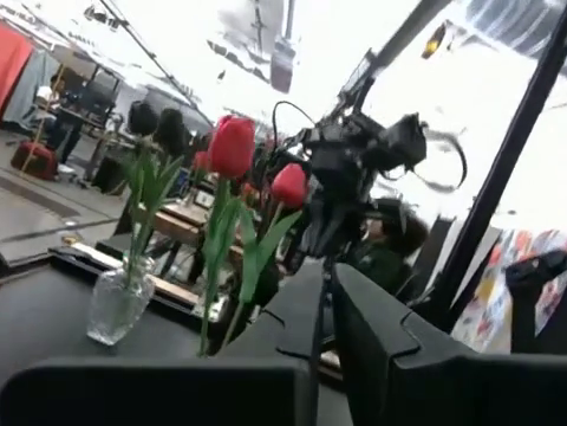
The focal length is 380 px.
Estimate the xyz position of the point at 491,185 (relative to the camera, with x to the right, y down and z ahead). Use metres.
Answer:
(0.420, -0.056, 0.754)

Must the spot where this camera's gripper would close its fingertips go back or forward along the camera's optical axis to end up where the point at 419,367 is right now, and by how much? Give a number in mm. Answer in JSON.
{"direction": "back", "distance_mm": 56}

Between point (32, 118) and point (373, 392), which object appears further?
point (32, 118)

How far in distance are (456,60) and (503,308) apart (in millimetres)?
2273

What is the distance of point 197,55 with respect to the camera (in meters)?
5.240

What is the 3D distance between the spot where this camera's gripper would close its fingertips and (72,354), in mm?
510

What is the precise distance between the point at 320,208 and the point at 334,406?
0.375m

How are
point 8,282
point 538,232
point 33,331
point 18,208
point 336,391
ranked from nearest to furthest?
point 33,331, point 8,282, point 336,391, point 538,232, point 18,208

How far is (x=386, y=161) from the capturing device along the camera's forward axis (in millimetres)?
533

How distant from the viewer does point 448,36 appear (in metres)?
3.358

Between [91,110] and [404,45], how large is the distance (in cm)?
441.2

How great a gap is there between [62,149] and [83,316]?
17.679ft

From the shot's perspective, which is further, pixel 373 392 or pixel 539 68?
pixel 539 68

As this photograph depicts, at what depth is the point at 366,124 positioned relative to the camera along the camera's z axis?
58.7cm

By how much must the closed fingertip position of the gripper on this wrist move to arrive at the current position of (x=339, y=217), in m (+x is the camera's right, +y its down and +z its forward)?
(0.061, -0.014, 0.399)

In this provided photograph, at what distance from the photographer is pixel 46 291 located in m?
0.624

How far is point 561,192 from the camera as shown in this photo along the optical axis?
3.884 meters

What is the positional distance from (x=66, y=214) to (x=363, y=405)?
177.96 inches

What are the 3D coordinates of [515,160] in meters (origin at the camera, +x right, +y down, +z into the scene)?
(0.466, -0.105, 0.748)

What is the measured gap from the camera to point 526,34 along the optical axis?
2.334 metres

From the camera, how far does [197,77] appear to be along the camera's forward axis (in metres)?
5.290

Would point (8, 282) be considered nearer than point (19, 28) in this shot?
Yes

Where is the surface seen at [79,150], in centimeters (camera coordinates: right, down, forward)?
(-278.2, -84.8, 530.3)

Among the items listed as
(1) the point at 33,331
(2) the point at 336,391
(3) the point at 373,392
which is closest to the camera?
(3) the point at 373,392

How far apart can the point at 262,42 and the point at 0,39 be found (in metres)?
3.422

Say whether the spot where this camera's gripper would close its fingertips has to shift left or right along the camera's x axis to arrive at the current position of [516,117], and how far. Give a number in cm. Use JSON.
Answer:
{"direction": "right", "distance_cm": 45.8}

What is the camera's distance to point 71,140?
17.180 feet
